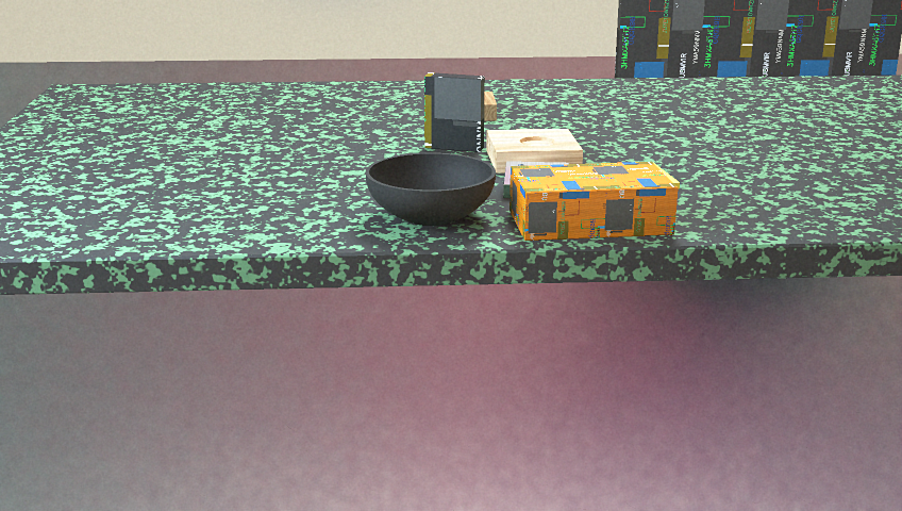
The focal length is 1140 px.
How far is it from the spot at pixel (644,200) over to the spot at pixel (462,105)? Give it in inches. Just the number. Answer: 11.6
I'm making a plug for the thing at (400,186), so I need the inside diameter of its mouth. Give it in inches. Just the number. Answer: 4.1
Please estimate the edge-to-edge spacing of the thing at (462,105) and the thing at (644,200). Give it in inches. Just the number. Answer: 7.4
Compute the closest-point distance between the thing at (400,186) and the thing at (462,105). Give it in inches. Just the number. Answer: 6.0
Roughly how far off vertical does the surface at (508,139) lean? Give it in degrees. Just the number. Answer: 90
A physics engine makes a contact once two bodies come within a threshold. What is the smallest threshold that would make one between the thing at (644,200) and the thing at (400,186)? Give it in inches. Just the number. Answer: 0.6
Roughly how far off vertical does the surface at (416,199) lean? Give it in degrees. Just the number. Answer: 10
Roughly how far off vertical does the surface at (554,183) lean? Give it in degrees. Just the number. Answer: 90
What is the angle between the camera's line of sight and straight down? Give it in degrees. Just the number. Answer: 69
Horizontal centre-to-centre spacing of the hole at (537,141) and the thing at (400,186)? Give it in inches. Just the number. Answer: 7.8
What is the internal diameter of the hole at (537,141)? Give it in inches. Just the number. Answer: 1.4
